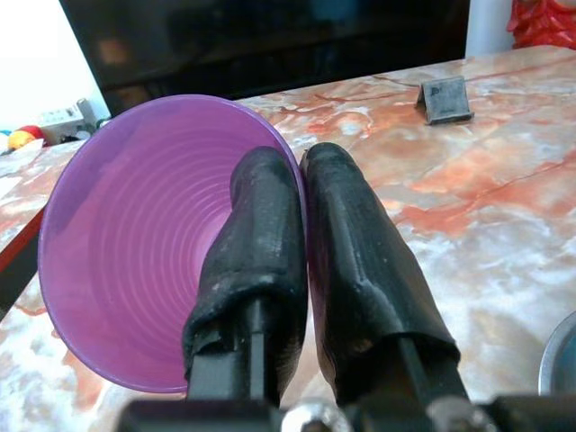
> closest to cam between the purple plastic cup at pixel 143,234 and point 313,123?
purple plastic cup at pixel 143,234
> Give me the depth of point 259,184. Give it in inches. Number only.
2.9
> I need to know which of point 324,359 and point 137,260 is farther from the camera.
point 137,260
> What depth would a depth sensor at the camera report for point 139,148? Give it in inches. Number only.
4.4
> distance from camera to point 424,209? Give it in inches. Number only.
14.6
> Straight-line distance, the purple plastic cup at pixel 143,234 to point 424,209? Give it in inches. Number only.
12.2
